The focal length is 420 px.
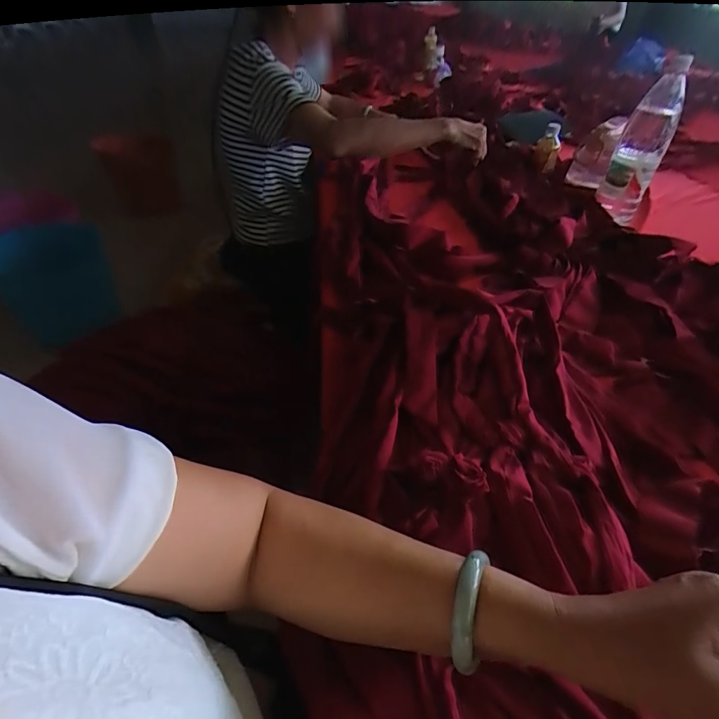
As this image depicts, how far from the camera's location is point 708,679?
0.200m

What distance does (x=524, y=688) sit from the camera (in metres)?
0.282

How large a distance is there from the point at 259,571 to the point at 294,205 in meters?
0.952

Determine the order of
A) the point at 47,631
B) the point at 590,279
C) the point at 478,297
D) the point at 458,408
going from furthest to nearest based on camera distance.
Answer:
the point at 590,279 > the point at 478,297 > the point at 458,408 > the point at 47,631

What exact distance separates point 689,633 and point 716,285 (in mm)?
642

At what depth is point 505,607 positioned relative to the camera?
0.250 m

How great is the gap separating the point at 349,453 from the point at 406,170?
0.929m

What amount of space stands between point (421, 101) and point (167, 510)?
1.830m

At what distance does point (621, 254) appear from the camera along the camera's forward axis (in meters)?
0.718

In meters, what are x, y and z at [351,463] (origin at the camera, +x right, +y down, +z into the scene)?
(-0.008, 0.102, 0.410)

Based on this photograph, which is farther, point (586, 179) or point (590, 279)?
point (586, 179)

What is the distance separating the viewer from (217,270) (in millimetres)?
1253

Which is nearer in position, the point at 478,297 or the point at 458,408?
the point at 458,408

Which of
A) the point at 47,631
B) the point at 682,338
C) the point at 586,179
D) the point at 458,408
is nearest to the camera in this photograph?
the point at 47,631

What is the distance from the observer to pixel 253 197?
3.569ft

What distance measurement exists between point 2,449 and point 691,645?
0.336 metres

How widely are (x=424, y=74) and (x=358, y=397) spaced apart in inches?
80.00

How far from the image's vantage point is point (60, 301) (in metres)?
1.666

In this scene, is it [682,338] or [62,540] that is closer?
[62,540]

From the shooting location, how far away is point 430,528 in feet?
1.126

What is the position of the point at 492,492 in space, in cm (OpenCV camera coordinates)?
(11.4, 11.4, 35.7)

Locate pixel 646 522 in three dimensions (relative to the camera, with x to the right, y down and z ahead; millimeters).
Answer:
(266, 150, 387)

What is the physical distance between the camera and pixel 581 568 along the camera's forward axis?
0.313 meters
